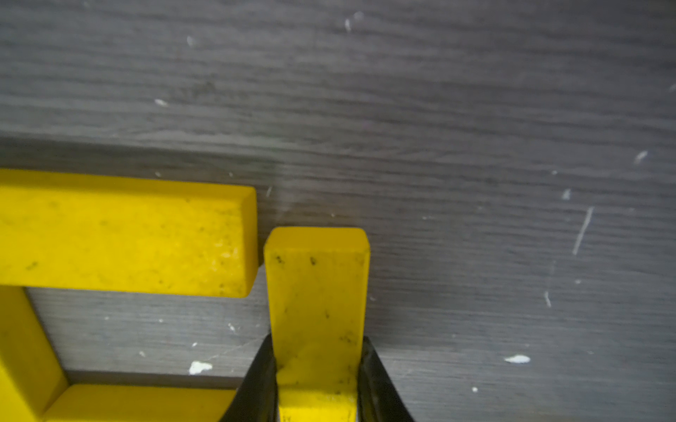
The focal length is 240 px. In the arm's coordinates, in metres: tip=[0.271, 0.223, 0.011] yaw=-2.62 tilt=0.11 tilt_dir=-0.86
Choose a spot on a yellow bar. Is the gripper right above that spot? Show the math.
Yellow bar: at (92, 232)
Where the gripper would land: (329, 347)
Offset right in the image ~ -0.063 m
Offset up in the image ~ 0.055 m
Image right, in the arm's axes = (cos(yaw), sin(yaw)) = (cos(-2.62), sin(-2.62)) = (-0.867, -0.498)
Image up, in the arm's axes = (-sin(yaw), cos(yaw)) = (0.498, -0.867)
Move = offset right * image right + offset up * image up = -0.063 * (-0.867, -0.498) + 0.055 * (0.498, -0.867) = (0.082, -0.016) m
Target = tip + move = (0.271, 0.223) + (0.082, -0.016) = (0.353, 0.207) m
Length of the move = sqrt(0.082**2 + (-0.016)**2) = 0.084 m
Lined up (within 0.02 m)? 0.084 >= 0.02, so no
